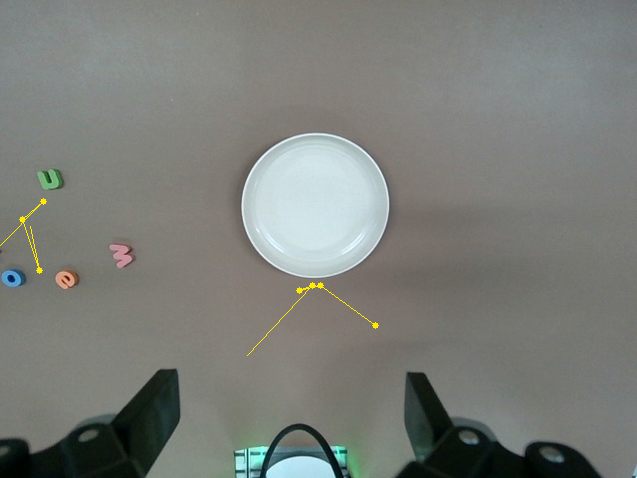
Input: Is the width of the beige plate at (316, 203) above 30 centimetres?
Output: no
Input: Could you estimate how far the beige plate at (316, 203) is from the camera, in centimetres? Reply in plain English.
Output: Around 53.7 centimetres.
